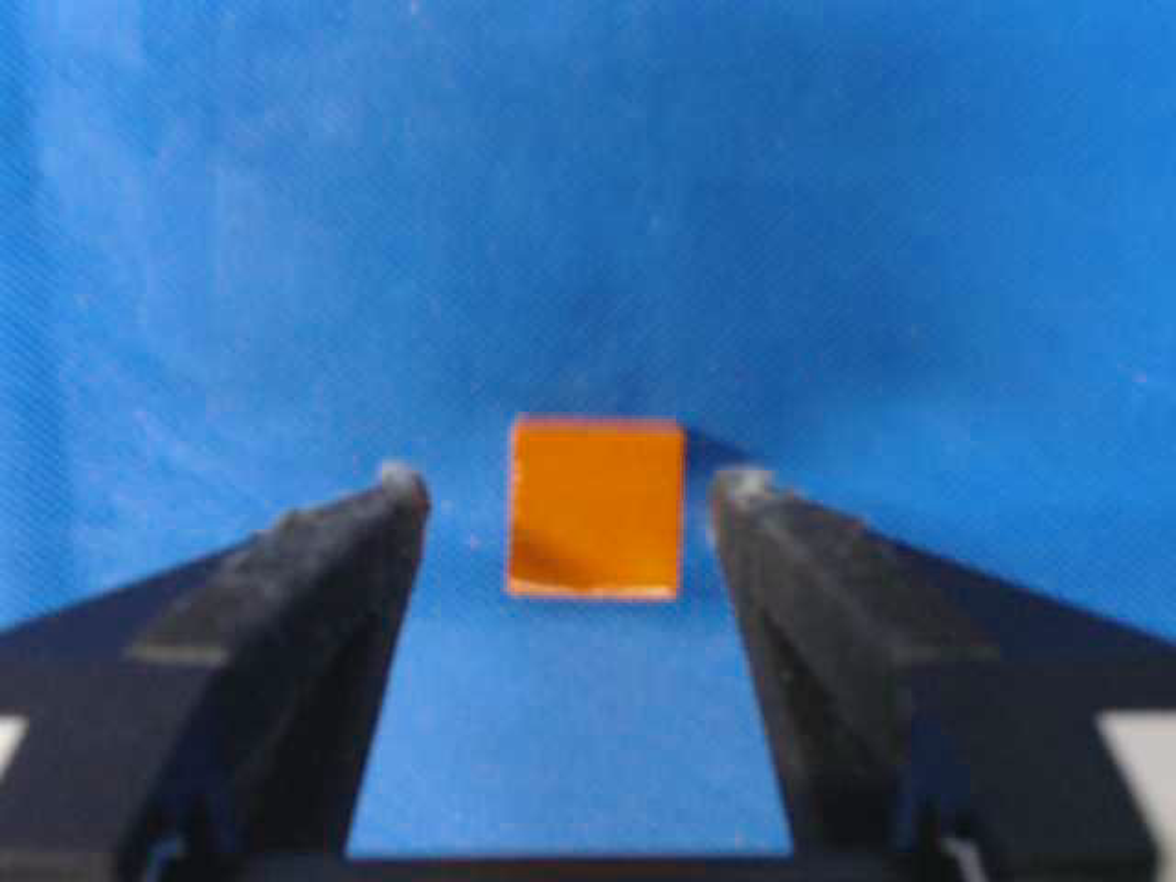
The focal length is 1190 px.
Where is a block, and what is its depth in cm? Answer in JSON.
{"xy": [598, 506], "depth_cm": 17.7}
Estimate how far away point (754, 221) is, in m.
0.196
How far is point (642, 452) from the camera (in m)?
0.176
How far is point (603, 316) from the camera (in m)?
0.197
